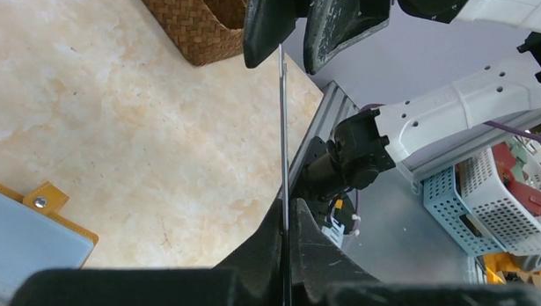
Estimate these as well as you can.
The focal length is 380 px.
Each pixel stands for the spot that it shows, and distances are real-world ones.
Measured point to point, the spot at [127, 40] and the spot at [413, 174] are 672 millimetres apart.
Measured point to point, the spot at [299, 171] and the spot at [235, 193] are 139 millimetres apart.
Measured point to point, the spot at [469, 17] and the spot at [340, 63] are 504 millimetres apart.
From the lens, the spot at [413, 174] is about 876 millimetres away.
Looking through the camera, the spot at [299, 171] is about 595 millimetres away.
